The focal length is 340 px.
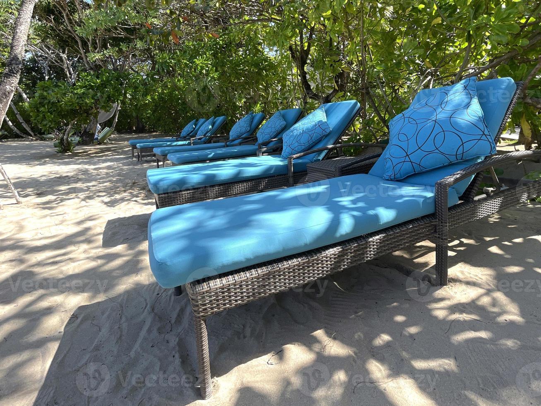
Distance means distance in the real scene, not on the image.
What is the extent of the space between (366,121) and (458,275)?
286cm

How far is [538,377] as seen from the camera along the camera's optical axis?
1.31m

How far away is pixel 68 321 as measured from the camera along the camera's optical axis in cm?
198

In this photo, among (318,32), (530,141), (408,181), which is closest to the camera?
(408,181)

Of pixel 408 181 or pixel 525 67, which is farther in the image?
pixel 525 67

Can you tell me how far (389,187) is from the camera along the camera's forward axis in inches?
89.7

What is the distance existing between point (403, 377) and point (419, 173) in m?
1.53

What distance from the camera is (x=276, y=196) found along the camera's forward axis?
83.8 inches

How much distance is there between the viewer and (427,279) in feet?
6.76

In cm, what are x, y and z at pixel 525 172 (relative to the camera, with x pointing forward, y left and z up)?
(381, -299, 36)

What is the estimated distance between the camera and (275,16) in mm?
4859

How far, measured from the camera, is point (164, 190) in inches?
117

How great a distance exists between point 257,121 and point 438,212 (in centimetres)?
490

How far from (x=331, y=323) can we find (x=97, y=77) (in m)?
9.14

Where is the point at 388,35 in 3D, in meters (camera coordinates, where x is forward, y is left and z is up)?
(3.76, -1.33, 1.89)

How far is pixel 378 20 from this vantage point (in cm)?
386

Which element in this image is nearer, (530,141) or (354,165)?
(354,165)

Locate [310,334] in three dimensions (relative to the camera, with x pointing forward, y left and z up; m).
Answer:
(1.72, -0.21, -0.67)

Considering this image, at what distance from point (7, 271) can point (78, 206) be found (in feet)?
5.88

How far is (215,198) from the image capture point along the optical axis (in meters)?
3.23

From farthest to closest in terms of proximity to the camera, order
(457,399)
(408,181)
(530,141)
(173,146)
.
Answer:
(173,146), (530,141), (408,181), (457,399)

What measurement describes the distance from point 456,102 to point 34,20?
14248 millimetres

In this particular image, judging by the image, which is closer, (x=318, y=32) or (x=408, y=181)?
(x=408, y=181)
